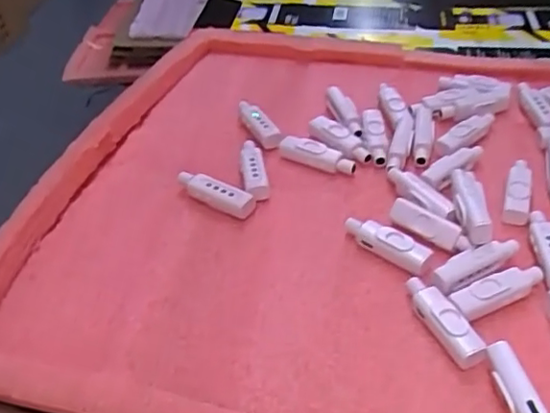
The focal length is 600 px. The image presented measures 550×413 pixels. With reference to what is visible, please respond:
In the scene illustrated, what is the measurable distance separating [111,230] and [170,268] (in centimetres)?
5.6

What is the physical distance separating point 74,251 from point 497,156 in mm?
293

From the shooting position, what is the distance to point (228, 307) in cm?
32.8

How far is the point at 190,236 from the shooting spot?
0.374 meters

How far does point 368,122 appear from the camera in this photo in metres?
0.437

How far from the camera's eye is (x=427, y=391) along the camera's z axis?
0.279m

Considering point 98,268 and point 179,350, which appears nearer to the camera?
point 179,350

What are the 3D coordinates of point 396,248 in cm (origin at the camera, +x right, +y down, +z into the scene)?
(7.0, 2.4, 34.2)

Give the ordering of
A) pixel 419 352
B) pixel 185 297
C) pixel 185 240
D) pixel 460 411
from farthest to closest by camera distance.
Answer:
pixel 185 240 > pixel 185 297 > pixel 419 352 > pixel 460 411

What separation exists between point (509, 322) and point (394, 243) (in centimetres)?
7.4

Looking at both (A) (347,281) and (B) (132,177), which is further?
(B) (132,177)

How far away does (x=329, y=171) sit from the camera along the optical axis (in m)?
0.412

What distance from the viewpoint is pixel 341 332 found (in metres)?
0.311

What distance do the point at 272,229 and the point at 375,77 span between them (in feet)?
0.765

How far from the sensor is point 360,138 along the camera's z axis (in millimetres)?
429

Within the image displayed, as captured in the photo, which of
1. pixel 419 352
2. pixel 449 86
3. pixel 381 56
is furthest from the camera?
pixel 381 56

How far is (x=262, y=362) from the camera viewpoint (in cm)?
30.0

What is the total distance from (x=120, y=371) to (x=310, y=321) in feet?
0.319

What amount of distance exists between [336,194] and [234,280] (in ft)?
0.314

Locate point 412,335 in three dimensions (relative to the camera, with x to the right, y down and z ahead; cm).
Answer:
(7.0, 6.6, 30.6)

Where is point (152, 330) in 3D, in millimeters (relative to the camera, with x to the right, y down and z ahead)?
(-63, 64, 318)

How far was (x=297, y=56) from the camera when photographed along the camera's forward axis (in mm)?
534
